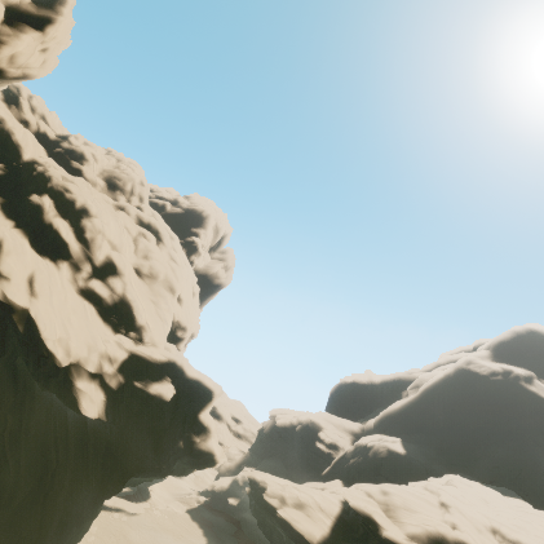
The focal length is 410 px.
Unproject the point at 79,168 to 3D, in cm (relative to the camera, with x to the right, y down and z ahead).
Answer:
(-2130, -1146, 4277)

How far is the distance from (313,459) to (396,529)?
37.9 m

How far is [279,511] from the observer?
35.6m

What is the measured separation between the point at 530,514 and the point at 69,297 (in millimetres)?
47963

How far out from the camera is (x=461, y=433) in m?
65.7

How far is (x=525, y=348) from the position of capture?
77.8 m

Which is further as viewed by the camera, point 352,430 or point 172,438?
point 352,430

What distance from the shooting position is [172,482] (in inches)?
3050

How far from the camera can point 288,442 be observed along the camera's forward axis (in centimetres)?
7945

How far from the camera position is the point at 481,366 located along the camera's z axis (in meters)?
71.0

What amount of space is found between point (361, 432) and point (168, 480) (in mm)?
35362

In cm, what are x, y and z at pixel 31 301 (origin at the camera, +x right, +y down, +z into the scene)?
(-1544, 180, 2548)

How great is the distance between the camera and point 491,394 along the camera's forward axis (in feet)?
216

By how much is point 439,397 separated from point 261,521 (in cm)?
4074

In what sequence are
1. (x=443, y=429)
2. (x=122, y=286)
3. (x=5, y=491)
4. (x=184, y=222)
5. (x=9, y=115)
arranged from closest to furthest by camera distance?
(x=5, y=491) → (x=122, y=286) → (x=9, y=115) → (x=184, y=222) → (x=443, y=429)

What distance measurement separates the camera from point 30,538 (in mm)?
23790

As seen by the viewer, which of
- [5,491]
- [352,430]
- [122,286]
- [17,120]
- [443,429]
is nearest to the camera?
[5,491]

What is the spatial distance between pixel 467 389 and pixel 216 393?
51.8m

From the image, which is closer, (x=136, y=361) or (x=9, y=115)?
(x=136, y=361)

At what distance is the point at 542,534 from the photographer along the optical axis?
4039 cm

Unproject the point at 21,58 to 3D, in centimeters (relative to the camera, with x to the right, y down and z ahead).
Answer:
(-1535, -1303, 2273)

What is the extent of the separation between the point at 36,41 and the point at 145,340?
2146cm

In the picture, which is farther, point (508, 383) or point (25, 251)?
point (508, 383)
